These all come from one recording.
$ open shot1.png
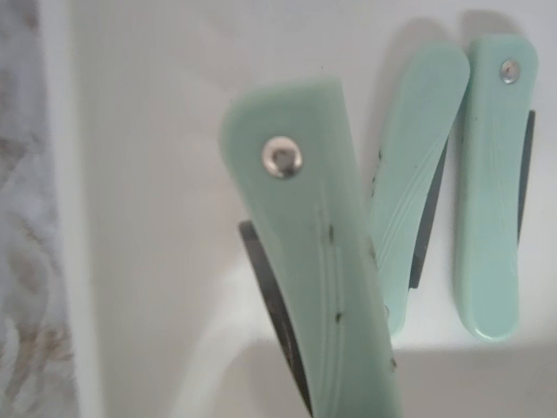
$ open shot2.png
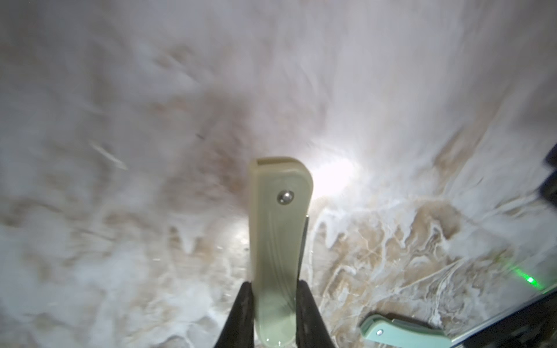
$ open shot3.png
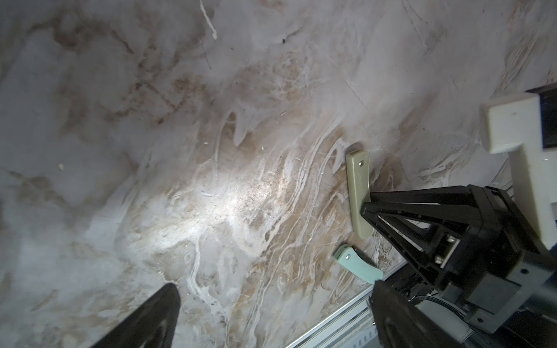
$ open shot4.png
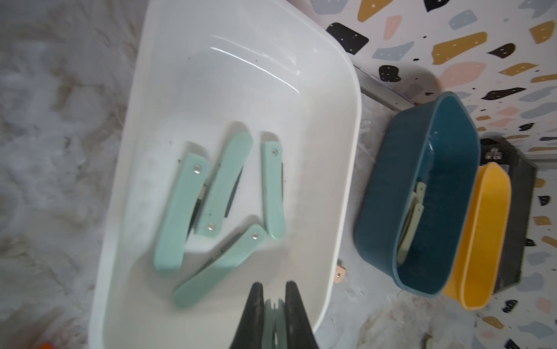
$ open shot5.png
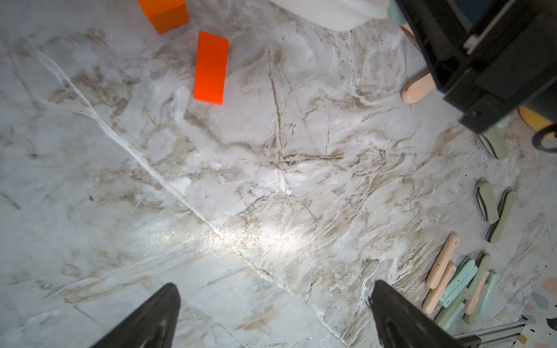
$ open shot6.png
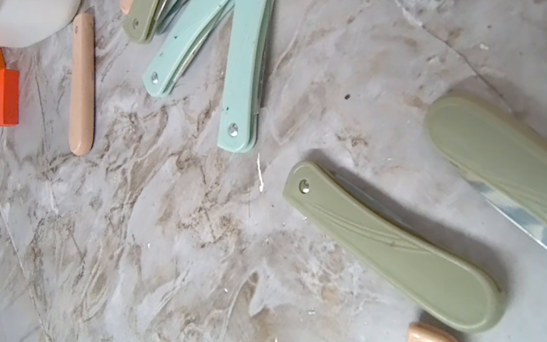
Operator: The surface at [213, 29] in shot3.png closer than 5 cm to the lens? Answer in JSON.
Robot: {"value": false}
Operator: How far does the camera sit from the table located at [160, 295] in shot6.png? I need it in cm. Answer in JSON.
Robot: {"value_cm": 29.0}
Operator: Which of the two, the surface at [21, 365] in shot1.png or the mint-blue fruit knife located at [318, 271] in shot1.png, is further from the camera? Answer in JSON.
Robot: {"value": "surface at [21, 365] in shot1.png"}
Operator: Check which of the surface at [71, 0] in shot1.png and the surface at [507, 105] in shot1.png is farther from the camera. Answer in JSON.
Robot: {"value": "surface at [507, 105] in shot1.png"}
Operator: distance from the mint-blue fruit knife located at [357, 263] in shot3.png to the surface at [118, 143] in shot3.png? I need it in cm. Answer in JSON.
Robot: {"value_cm": 24.3}
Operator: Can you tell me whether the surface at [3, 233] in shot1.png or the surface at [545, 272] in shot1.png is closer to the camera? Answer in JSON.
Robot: {"value": "surface at [545, 272] in shot1.png"}
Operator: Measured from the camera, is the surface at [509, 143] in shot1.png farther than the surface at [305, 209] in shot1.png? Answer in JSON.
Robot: {"value": true}
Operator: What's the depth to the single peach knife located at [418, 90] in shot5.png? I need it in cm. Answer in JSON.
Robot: {"value_cm": 23.6}
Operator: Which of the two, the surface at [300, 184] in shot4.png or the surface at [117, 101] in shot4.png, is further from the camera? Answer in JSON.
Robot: {"value": "surface at [300, 184] in shot4.png"}
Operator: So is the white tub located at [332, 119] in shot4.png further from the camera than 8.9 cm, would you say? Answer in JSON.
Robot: {"value": true}
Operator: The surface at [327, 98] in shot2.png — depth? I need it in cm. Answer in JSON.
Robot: {"value_cm": 10.2}
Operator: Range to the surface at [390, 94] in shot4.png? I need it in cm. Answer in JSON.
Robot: {"value_cm": 30.6}
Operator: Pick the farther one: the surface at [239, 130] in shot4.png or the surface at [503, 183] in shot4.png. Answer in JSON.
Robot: {"value": "surface at [503, 183] in shot4.png"}
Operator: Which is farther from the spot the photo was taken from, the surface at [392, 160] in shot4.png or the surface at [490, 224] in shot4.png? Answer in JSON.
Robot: {"value": "surface at [490, 224] in shot4.png"}
